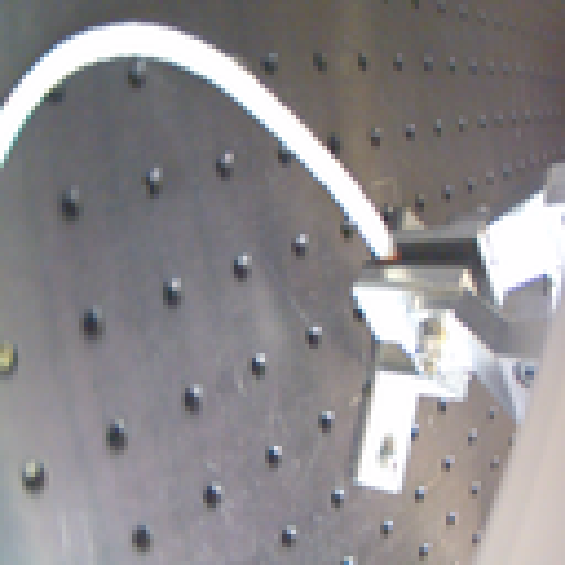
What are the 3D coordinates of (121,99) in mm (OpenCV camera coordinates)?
(-45, -40, 124)

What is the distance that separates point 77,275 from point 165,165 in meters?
0.035

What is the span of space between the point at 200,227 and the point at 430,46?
0.482 ft

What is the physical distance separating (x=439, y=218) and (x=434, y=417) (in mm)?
71

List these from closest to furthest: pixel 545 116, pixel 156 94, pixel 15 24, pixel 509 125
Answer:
pixel 15 24 < pixel 156 94 < pixel 509 125 < pixel 545 116

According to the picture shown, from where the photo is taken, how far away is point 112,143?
0.122m

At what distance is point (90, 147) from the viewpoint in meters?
0.119

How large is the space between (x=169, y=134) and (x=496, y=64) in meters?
0.224

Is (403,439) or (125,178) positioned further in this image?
(403,439)

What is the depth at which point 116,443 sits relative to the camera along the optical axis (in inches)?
4.81

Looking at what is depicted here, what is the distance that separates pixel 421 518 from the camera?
0.205 m

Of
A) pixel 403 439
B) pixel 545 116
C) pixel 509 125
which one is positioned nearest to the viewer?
pixel 403 439

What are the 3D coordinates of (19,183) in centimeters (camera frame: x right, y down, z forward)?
(-6.6, -2.0, 10.7)

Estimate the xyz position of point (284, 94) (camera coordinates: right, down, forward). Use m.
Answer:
(0.002, -0.050, 0.159)

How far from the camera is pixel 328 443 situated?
0.555 ft

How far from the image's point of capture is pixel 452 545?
0.224 metres

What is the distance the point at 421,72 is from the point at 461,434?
0.452ft

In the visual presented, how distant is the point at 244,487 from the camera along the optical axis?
147mm

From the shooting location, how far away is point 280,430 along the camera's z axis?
6.13 inches

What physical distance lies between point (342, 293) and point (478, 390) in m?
0.113

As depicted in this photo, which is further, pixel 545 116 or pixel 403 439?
pixel 545 116

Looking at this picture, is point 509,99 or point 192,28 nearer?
point 192,28

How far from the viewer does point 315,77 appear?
16.8cm
